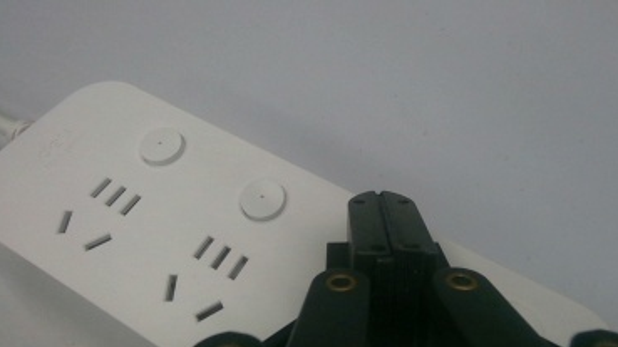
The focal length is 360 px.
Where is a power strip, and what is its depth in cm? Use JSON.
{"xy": [166, 218], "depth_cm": 11.2}
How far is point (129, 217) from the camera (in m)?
0.11
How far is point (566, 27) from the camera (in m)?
0.21
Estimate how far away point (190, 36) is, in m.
0.19
